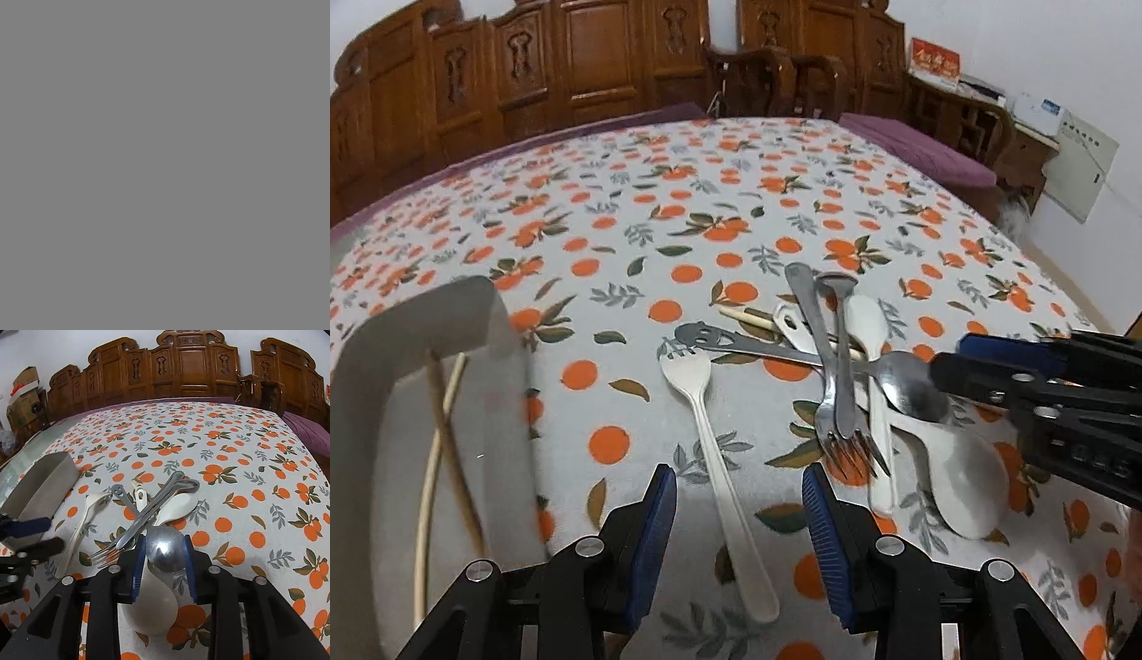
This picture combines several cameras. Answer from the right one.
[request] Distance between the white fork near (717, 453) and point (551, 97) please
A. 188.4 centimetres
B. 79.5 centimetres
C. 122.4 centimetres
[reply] C.
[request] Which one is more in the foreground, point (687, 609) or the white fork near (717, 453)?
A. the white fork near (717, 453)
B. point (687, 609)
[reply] B.
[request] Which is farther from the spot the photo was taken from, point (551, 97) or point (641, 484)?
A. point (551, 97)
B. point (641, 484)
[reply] A.
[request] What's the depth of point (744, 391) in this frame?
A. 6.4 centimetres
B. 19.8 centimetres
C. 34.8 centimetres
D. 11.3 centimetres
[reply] B.
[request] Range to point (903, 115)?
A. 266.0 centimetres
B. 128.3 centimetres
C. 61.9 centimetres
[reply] B.
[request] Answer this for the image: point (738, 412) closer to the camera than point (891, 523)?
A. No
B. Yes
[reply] A.
